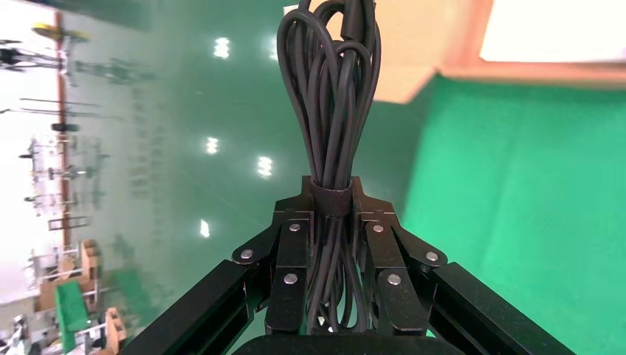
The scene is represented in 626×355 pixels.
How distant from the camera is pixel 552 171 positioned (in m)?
0.326

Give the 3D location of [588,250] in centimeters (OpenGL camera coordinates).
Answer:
(26.8, -6.7, -31.0)

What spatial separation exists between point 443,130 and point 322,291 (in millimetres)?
316

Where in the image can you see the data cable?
(330, 110)

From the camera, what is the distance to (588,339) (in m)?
0.316

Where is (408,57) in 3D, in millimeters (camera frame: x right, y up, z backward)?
(124, 163, -420)

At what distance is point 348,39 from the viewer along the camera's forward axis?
0.130 m

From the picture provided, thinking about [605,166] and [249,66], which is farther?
[249,66]

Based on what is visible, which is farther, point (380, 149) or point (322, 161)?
point (380, 149)

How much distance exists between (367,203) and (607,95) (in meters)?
0.300

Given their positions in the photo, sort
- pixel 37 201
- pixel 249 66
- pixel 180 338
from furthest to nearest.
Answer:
pixel 37 201, pixel 249 66, pixel 180 338

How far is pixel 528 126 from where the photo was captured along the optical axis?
338 millimetres

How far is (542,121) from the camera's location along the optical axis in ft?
1.078

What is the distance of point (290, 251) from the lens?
0.352 feet

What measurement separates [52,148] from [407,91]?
3.387 meters

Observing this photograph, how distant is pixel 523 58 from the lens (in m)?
0.335

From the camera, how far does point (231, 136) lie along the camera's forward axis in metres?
0.752

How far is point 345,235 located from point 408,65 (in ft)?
1.116
